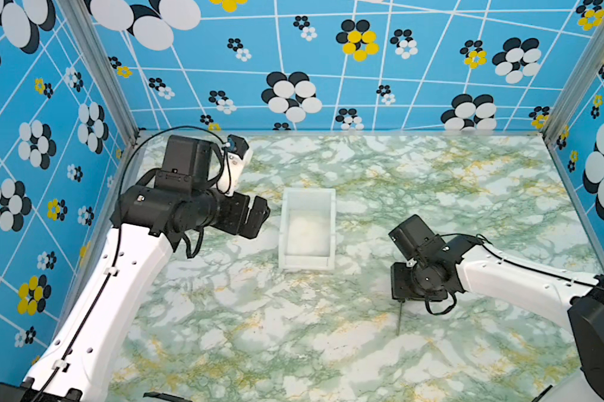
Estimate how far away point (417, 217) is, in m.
0.74
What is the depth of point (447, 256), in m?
0.65
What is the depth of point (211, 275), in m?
0.96
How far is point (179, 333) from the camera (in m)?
0.88
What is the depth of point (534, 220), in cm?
104.4
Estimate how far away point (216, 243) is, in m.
1.01
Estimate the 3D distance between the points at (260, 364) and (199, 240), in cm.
32.3
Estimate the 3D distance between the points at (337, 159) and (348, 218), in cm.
18.8
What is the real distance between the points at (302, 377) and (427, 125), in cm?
75.8
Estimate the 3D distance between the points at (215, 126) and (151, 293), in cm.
51.3
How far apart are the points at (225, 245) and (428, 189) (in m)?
0.52
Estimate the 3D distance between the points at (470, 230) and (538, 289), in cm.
51.9
